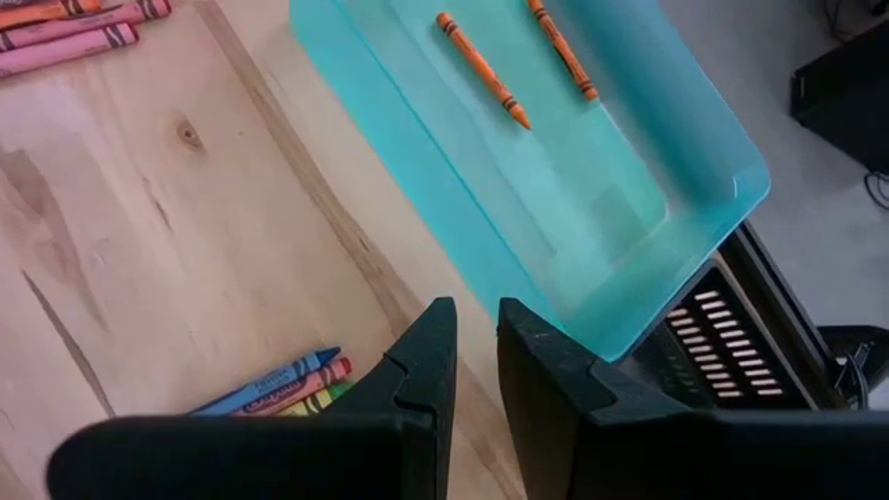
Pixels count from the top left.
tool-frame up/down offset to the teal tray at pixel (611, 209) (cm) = down: 3
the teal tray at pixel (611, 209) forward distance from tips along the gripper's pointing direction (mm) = 198
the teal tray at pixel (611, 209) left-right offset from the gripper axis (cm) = right: 10
